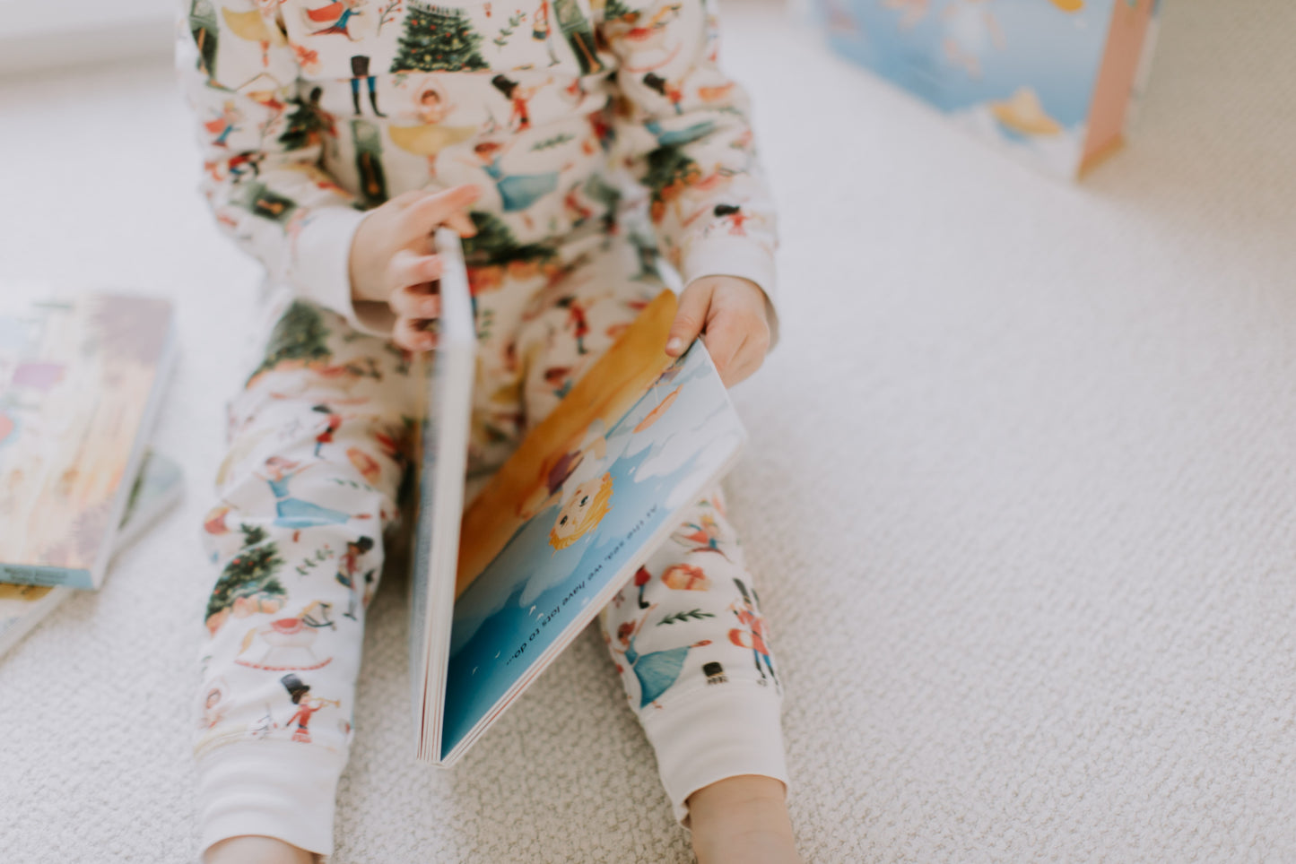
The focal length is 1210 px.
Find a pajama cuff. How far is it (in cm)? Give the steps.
Pixel: (716, 738)
Edges: (657, 759), (778, 718)
Apparent size = √((778 - 657)² + (759 - 718)²) = 128 px
Real size ≈ 6.0 cm
Distance = focal length × real size / apparent size = 1210 × 6.0 / 128 = 56.7 cm
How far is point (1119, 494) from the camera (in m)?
0.712
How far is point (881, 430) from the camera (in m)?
0.759
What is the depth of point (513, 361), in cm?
70.7
